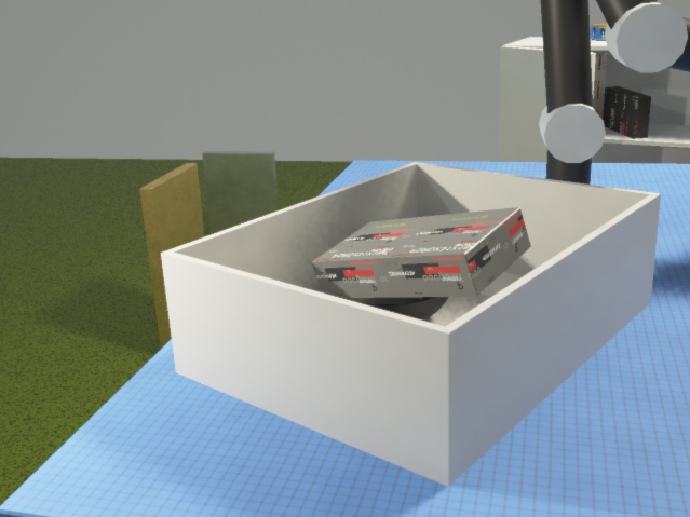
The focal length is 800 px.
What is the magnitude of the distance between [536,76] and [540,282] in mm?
1296

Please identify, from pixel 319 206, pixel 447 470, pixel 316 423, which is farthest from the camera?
pixel 319 206

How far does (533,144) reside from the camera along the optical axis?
1875mm

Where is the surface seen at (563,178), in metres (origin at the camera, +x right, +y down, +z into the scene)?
(0.273, -0.100, 1.015)

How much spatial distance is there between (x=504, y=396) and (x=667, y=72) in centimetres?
158.5

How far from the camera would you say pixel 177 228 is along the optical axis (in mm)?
2764

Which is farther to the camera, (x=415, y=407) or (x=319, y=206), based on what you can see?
(x=319, y=206)

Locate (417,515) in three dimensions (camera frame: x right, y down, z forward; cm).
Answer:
(4.9, 17.4, 54.6)

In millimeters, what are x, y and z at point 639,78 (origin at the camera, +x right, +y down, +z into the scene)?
(721, -442, 1989)

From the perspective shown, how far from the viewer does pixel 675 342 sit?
77.4 cm

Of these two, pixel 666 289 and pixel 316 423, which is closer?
pixel 316 423

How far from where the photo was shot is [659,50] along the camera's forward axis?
0.859 m

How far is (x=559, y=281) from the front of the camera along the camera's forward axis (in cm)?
66.3

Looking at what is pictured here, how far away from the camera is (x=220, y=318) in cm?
68.7

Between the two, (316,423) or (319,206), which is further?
(319,206)

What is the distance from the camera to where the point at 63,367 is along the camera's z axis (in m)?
2.747

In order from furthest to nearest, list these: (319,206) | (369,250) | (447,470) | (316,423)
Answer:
(319,206)
(369,250)
(316,423)
(447,470)

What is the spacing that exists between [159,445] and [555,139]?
60.9cm

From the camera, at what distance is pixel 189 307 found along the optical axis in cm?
71.1

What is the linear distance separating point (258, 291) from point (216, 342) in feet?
0.277

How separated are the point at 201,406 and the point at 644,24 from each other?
0.598m

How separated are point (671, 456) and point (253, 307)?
337mm

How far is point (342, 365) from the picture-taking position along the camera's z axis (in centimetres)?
60.7
